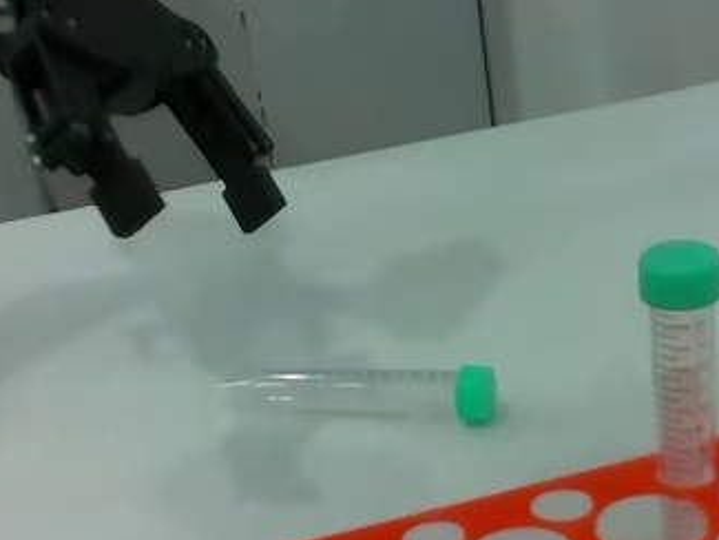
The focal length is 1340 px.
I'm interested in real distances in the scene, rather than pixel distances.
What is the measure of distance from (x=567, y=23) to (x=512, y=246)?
73.2cm

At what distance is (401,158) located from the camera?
2.623 ft

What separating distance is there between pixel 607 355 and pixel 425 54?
3.542ft

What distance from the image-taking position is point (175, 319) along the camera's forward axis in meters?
0.639

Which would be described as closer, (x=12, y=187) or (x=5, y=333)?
(x=5, y=333)

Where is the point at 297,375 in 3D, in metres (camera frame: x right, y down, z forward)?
(-0.026, 0.045, 0.570)

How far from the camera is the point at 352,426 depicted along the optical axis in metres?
0.531

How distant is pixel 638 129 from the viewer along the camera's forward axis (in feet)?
2.613

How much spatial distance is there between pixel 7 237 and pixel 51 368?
16.5 centimetres

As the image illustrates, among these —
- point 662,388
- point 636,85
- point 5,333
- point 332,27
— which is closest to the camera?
point 662,388

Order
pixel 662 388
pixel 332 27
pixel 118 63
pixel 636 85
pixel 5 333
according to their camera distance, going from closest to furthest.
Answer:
pixel 662 388, pixel 118 63, pixel 5 333, pixel 636 85, pixel 332 27

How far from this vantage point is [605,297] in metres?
0.603

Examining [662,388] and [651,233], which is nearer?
[662,388]

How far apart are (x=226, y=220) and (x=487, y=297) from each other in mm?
187

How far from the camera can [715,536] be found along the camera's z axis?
345 millimetres

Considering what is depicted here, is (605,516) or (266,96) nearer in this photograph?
(605,516)

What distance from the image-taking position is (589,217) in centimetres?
68.9

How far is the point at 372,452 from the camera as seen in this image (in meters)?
0.510

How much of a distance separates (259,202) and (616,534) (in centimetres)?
22.6

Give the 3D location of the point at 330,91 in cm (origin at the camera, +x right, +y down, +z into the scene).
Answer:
(-3.3, -21.0, 160.0)

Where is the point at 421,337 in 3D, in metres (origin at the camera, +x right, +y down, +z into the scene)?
(0.027, 0.030, 0.592)

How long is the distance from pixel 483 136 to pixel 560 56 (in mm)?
596

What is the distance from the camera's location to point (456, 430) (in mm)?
517
